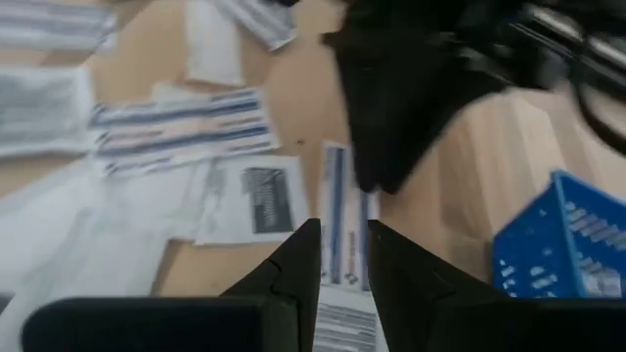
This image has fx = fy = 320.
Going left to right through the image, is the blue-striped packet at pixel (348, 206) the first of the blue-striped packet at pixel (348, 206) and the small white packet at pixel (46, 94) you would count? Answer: no
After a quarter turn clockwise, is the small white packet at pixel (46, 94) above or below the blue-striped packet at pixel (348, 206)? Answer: above
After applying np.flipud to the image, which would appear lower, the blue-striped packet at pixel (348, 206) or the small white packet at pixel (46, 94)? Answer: the small white packet
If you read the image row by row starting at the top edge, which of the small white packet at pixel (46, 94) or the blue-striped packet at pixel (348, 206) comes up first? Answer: the small white packet
